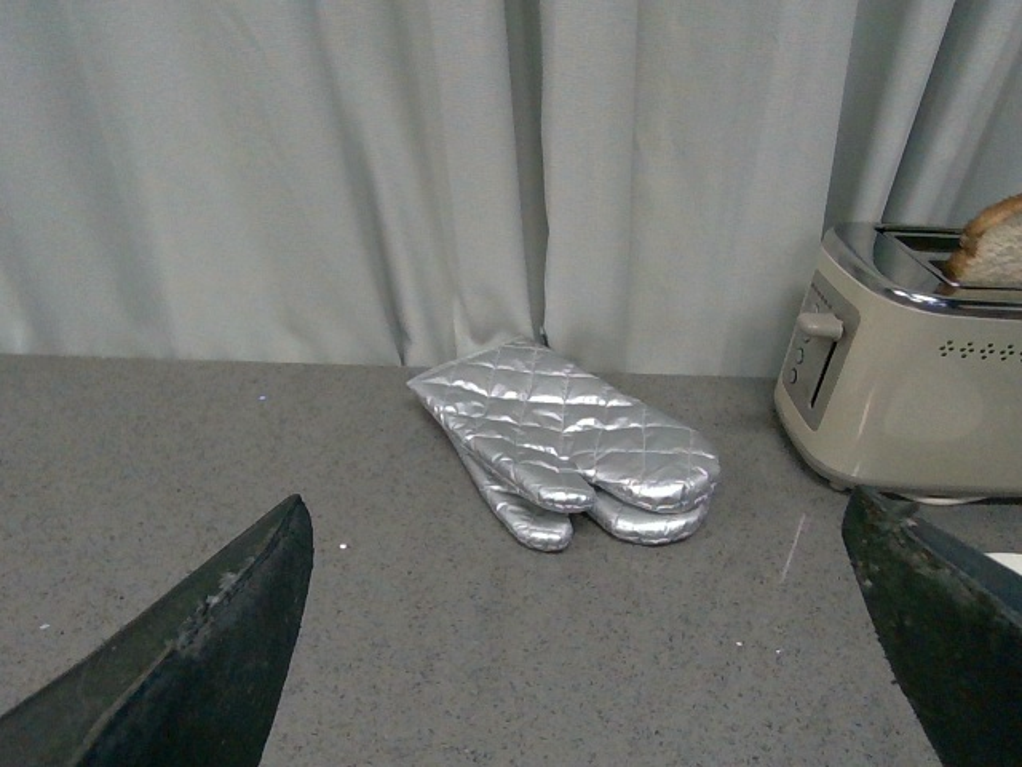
Input: Is pulling the mitts at (566,440) to the left in the photo a way to move it away from the toaster at (901,376)?
Output: Yes
Input: Would a small pan to the left move the toaster at (901,376) closer to the edge of the picture?
Output: Yes
